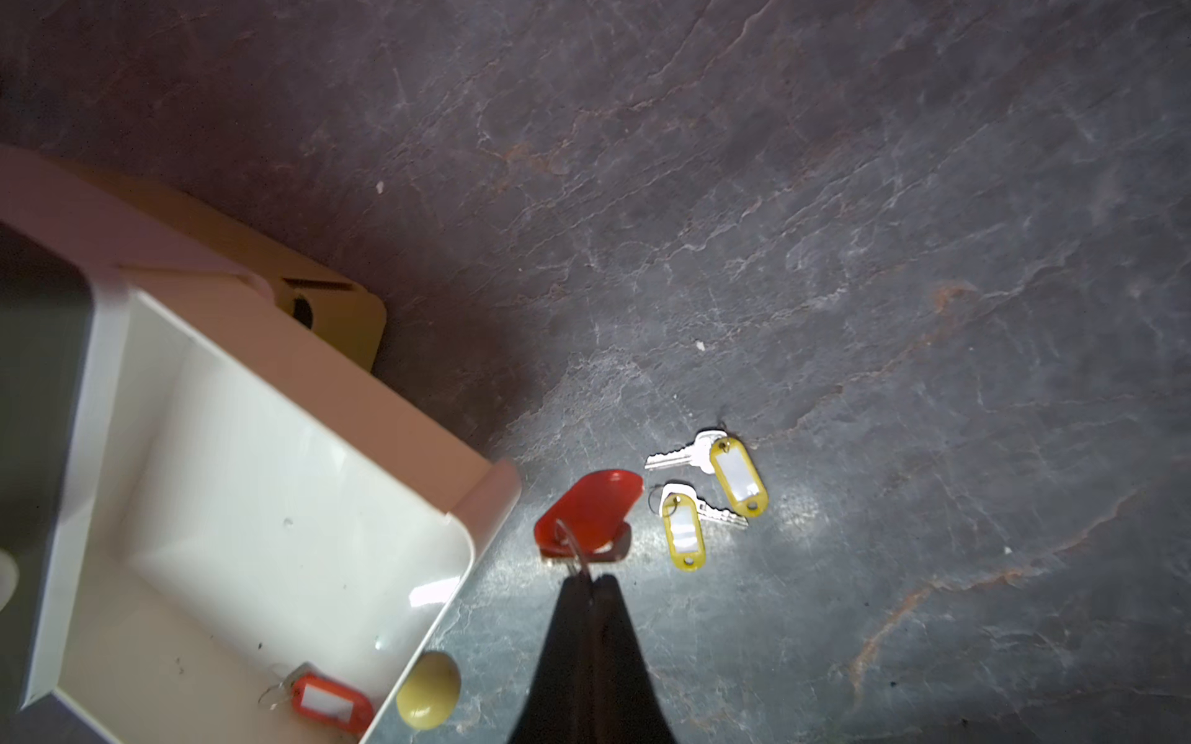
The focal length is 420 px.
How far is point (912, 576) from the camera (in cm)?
24.1
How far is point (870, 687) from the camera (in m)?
0.253
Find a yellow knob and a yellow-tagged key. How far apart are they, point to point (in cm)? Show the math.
Yellow knob: at (428, 695), depth: about 19.1 cm
Yellow-tagged key: at (738, 476), depth: about 25.2 cm
Difference across the image: about 18.2 cm
Depth difference = 25.2 - 19.1 = 6.1 cm
Straight-line distance = sqrt(difference across the image^2 + depth difference^2) = sqrt(18.2^2 + 6.1^2) = 19.2 cm
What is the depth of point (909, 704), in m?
0.249
